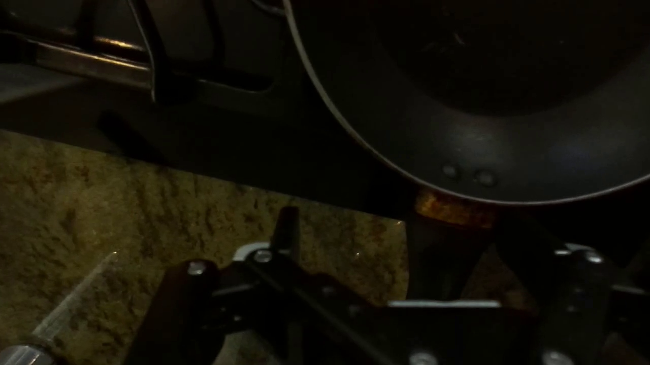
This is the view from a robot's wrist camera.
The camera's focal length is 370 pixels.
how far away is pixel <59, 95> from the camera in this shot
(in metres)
Close to 0.252 m.
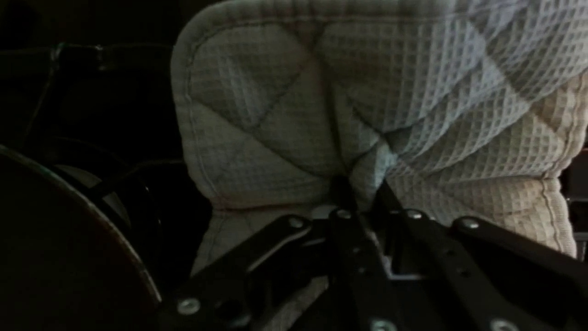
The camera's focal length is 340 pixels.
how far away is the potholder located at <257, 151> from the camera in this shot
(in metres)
Close to 0.156 m.
